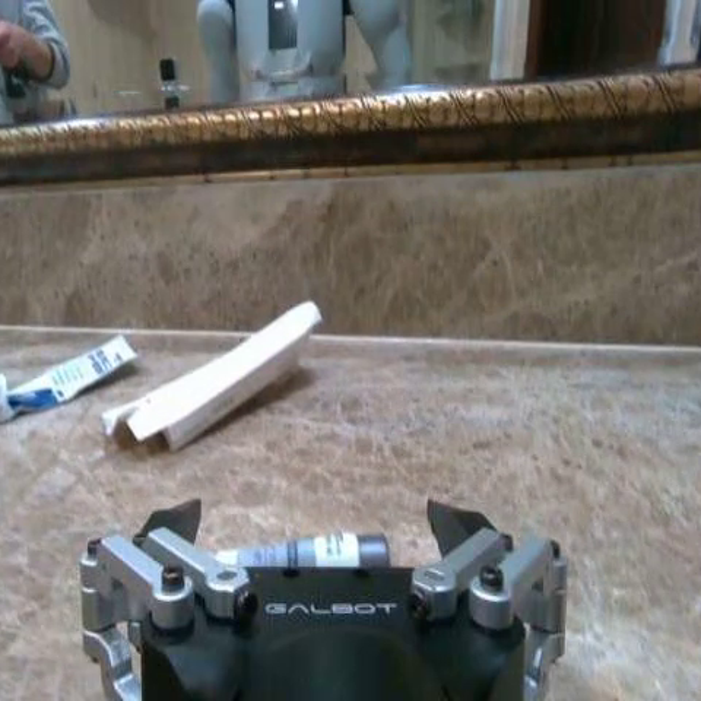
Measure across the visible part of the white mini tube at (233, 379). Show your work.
True size ≈ 14.8 cm
Edge pixels: (133, 435), (306, 339)
Size in pixels = √((306 − 133)² + (435 − 339)²) = 198 px
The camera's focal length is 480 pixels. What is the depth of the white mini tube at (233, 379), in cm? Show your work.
Distance = focal length × true size ÷ size in pixels = 480 × 14.8 ÷ 198 = 35.9 cm
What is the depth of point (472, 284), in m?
0.458
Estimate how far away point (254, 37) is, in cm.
118.5
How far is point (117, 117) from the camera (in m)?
0.492
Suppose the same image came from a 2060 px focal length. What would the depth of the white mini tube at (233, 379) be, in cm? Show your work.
Distance = focal length × true size ÷ size in pixels = 2060 × 14.8 ÷ 198 = 154.0 cm
